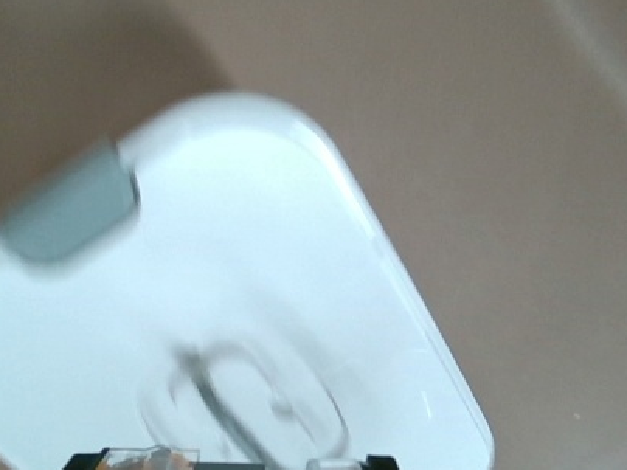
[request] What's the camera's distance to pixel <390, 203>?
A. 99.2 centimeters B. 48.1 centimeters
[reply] B. 48.1 centimeters
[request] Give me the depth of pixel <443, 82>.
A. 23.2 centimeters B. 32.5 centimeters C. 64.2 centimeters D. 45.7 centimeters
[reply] D. 45.7 centimeters
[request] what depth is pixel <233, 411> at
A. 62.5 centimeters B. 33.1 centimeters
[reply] B. 33.1 centimeters
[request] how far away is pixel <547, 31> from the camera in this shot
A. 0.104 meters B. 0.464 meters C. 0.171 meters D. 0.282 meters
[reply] B. 0.464 meters
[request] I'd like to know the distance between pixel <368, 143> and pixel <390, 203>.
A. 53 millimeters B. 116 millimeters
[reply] A. 53 millimeters
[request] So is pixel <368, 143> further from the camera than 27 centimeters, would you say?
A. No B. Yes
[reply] B. Yes
